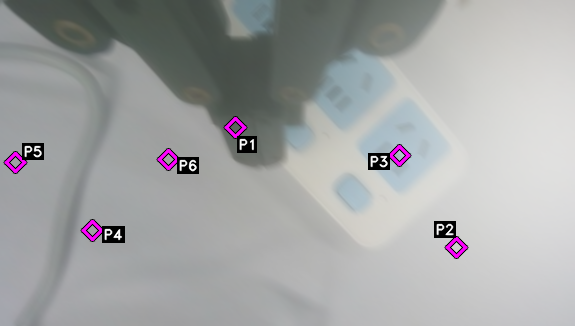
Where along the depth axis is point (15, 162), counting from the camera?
I'd estimate 164 mm.

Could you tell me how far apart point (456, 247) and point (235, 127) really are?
Close to 167 mm.

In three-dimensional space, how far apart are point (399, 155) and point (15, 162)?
208 mm

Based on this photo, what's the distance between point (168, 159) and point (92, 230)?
It comes to 63 mm.

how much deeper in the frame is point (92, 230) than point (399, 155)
I'd say 31 mm.

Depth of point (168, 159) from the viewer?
Somewhere near 168 mm.

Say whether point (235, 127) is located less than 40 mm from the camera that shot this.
no

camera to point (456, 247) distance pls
Depth: 182 mm.

